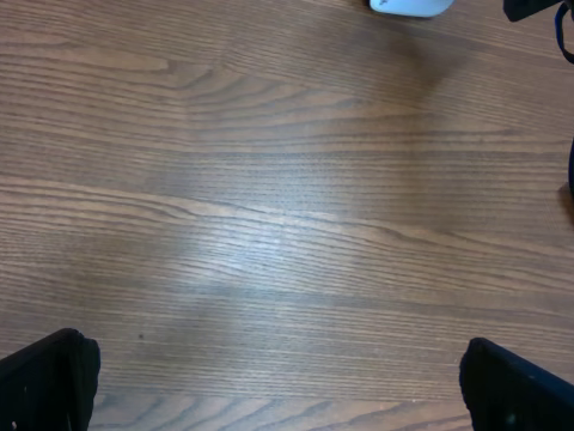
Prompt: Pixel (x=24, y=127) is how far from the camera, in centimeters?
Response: 30.6 centimeters

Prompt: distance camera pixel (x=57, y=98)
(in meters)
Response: 0.314 meters

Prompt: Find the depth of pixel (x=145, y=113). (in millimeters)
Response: 330 millimeters

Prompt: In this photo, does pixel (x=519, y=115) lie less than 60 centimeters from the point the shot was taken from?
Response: yes

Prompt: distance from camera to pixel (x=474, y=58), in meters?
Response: 0.424 meters

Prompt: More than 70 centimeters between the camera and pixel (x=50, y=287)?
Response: no

